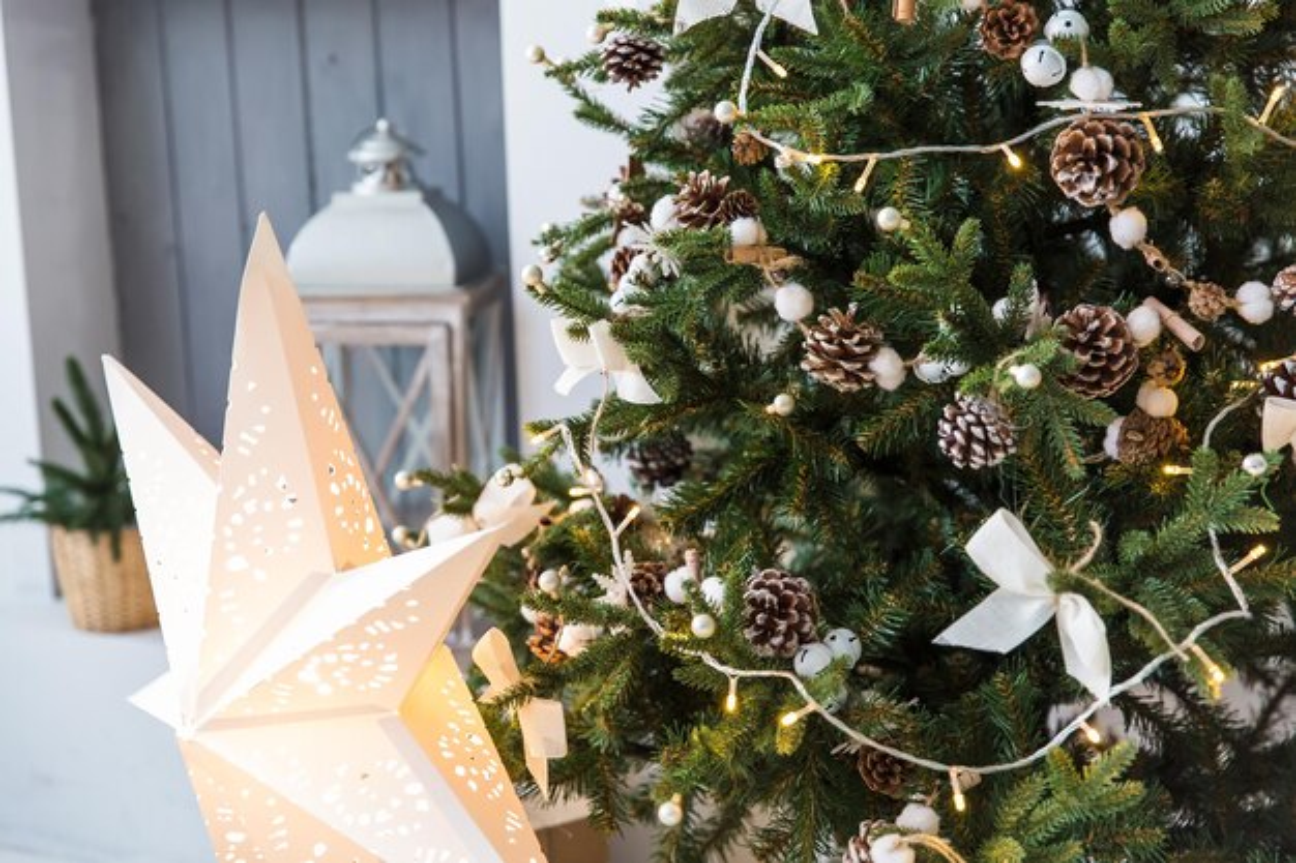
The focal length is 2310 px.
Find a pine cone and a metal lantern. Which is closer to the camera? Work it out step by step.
Pine cone: at (1098, 350), depth ≈ 148.5 cm
Metal lantern: at (404, 319), depth ≈ 224.7 cm
Comparison: 148.5 < 224.7
Answer: pine cone
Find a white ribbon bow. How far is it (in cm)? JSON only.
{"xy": [1029, 605], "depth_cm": 152.1}
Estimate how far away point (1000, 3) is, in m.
1.522
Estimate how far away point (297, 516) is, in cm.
159.2
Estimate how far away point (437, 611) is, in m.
1.562
